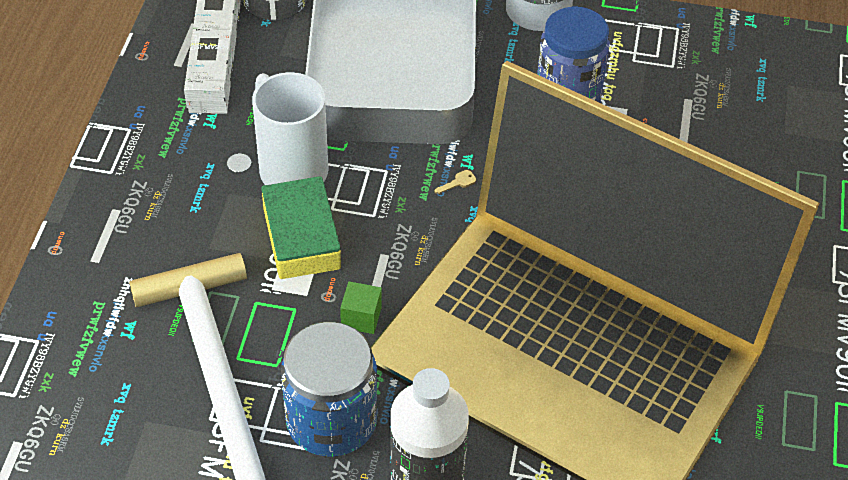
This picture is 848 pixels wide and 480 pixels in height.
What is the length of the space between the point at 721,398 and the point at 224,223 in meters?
0.52

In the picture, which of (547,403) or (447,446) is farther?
(547,403)

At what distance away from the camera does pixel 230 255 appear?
4.838ft

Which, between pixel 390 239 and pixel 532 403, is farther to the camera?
pixel 390 239

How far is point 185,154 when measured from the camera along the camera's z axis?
1588mm

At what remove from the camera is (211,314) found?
143.6 centimetres

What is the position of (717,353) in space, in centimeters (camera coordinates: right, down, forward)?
(27.8, 10.7, 142.6)

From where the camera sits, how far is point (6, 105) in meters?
2.52

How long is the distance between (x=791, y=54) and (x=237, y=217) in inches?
25.67

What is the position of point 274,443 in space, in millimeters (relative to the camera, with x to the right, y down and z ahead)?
(-136, 185, 1371)

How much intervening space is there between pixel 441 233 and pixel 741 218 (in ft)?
1.06

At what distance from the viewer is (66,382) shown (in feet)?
4.62

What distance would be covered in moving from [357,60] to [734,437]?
1.964ft

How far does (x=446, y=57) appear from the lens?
1.68 metres

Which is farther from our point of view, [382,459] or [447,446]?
[382,459]

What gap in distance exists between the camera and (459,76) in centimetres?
166.2

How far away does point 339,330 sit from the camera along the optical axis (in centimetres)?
132.5
